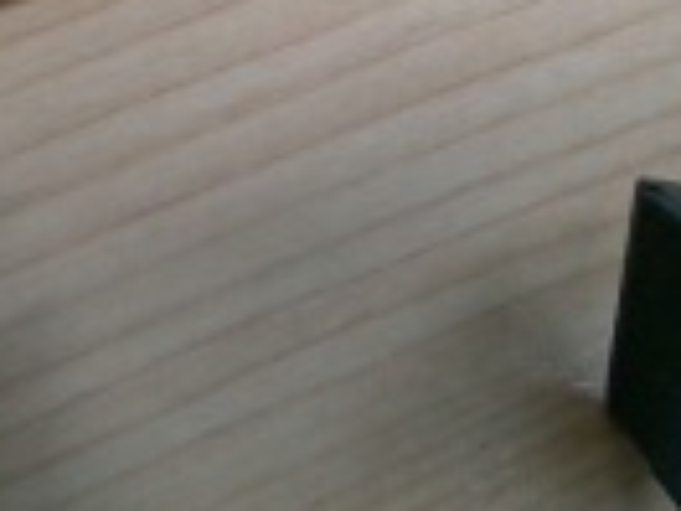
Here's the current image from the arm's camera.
Input: For this image, determine the depth of point (492,415).
Output: 0.112 m.
Input: camera to point (64,286) distance pls
Output: 0.111 m.
Input: Tell me the distance from the viewpoint to point (492,327).
Output: 0.116 m.
